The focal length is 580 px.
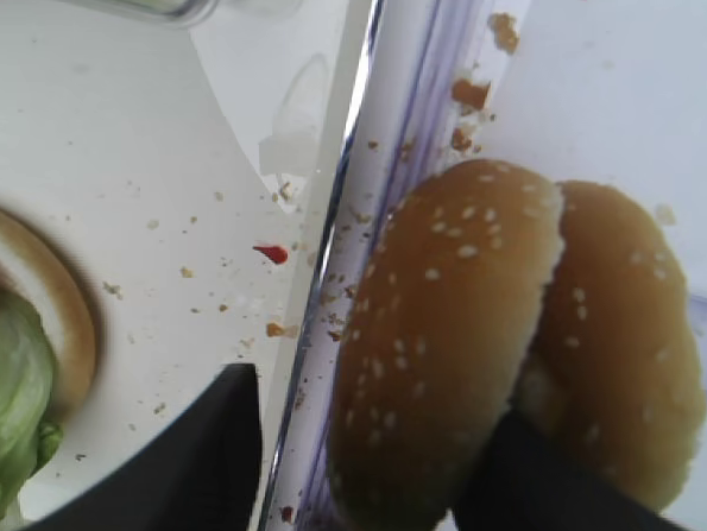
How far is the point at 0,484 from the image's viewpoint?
174 millimetres

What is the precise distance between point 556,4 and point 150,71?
114 mm

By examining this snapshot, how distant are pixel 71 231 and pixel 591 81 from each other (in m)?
0.164

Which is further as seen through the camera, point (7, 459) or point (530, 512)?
point (7, 459)

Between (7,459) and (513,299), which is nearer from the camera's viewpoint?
(513,299)

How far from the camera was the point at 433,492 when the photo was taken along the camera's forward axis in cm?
8.0

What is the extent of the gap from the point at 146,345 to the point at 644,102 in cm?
17.4

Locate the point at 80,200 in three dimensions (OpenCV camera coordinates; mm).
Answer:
(-87, -21, 186)

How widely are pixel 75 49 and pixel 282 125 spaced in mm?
63

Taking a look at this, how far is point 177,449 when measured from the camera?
0.288 ft

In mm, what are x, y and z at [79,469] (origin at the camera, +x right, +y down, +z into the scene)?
(-108, 80, 231)

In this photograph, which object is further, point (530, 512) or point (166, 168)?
point (166, 168)

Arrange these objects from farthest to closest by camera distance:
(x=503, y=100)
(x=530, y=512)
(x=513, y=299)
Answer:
(x=503, y=100) → (x=513, y=299) → (x=530, y=512)

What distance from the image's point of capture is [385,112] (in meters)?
0.166

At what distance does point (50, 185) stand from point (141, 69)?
5.0 centimetres

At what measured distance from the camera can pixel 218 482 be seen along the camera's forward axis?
0.251 feet

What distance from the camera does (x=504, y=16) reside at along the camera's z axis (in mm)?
153

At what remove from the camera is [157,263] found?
19.2 cm

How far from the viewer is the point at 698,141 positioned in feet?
0.524

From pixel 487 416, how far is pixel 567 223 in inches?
1.69

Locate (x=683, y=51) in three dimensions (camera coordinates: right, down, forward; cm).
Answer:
(8.6, -5.6, 15.1)

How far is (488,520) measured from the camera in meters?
0.069

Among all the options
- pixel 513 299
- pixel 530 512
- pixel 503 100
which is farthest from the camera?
pixel 503 100
